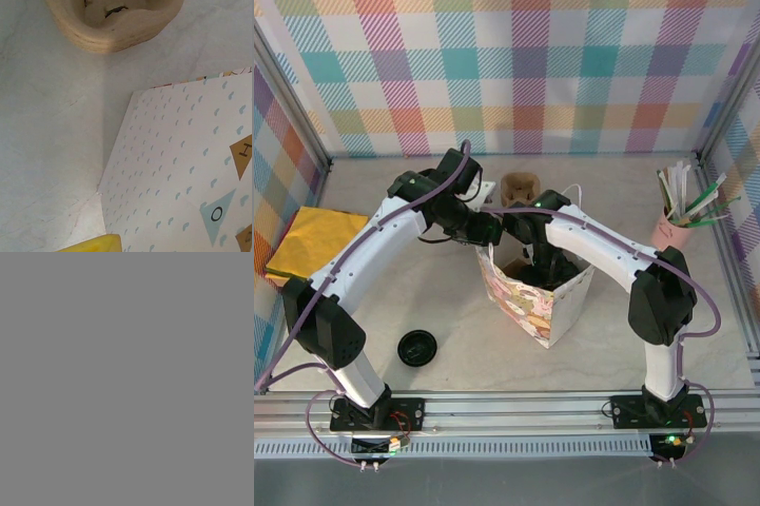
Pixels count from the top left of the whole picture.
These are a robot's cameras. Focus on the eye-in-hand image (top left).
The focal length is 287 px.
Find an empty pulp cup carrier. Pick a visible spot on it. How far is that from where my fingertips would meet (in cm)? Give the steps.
Where the fingertips would meet: at (171, 249), depth: about 9.3 cm
Empty pulp cup carrier: at (111, 3), depth: about 24.6 cm
Ahead = object depth - fingertip depth = 24.6 - 9.3 = 15.3 cm
Right of the fingertips: about -5.0 cm
Down from the fingertips: about -15.5 cm
Distance = sqrt(ahead^2 + right^2 + down^2) = sqrt(15.3^2 + (-5.0)^2 + (-15.5)^2) = 22.3 cm
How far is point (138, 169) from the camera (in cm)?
19.3
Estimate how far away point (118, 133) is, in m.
0.293
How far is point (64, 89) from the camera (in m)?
0.274
